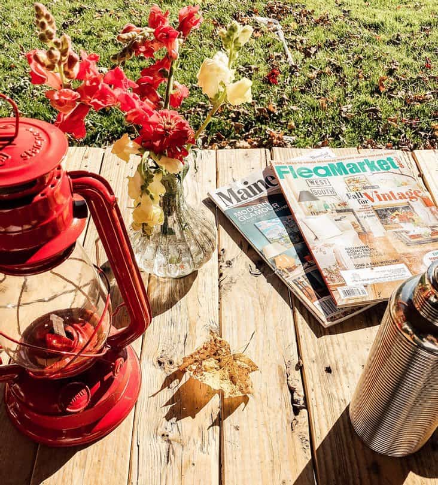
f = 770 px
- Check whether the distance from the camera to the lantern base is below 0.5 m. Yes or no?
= No
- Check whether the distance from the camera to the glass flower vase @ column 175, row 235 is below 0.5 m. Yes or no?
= No
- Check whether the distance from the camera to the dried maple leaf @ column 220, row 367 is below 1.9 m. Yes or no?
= Yes
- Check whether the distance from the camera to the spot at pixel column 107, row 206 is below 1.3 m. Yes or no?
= Yes
